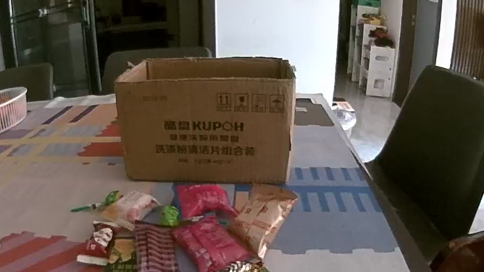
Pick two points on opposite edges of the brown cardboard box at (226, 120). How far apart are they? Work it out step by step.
Actual size ≈ 22.8 cm
Edge pixels: (118, 120), (293, 120)
Size in pixels = 293 - 118 = 175 px
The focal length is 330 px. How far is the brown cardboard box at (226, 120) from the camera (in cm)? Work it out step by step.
Depth = focal length · actual size / size in pixels = 330 · 22.8 / 175 = 43.0 cm
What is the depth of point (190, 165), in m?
0.446
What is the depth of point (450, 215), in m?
0.651
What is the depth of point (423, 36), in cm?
284.2
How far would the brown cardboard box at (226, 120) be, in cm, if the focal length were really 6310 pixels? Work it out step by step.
Depth = focal length · actual size / size in pixels = 6310 · 22.8 / 175 = 822.1 cm
